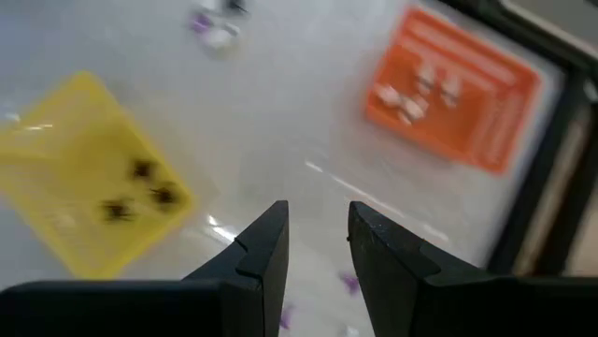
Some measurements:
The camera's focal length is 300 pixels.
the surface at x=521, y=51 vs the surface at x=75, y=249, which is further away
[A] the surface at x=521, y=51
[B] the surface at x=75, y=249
[A]
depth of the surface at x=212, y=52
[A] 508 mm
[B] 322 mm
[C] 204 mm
[B]
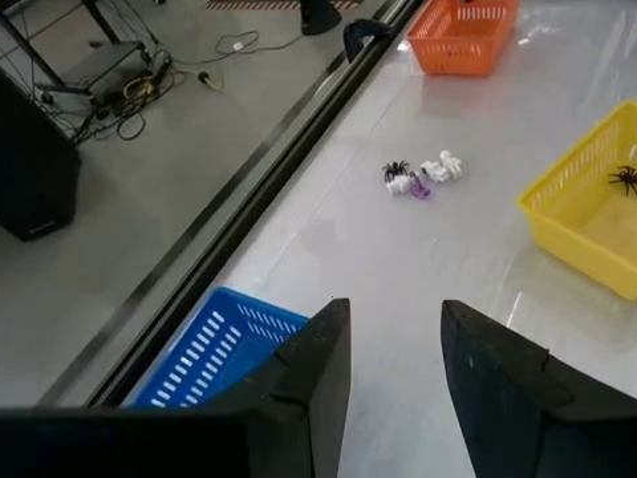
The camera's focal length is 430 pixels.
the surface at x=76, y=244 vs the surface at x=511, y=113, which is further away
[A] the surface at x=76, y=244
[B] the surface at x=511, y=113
[A]
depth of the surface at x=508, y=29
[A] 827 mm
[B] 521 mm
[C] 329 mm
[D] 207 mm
[B]
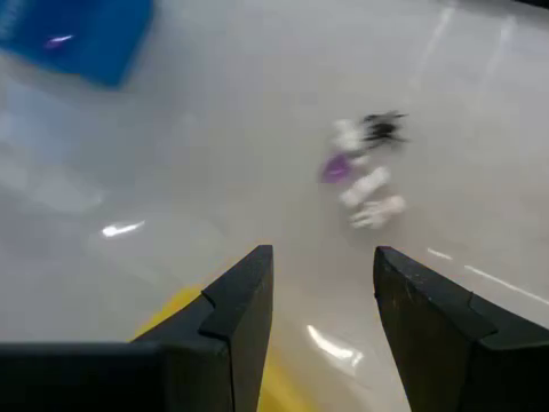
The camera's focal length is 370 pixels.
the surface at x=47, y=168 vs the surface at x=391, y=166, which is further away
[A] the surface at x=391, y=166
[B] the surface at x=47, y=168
[B]
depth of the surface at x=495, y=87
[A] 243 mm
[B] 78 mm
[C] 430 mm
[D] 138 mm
[A]
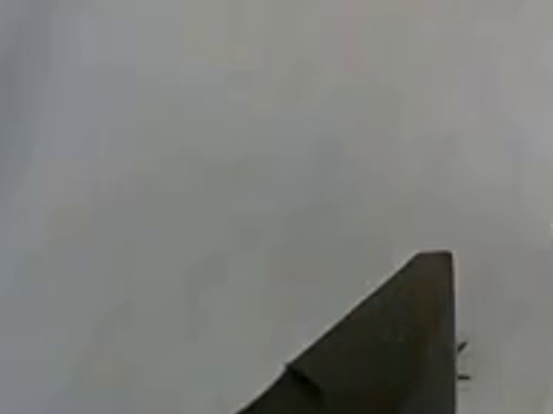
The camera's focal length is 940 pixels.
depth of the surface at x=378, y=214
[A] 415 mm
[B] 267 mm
[B]
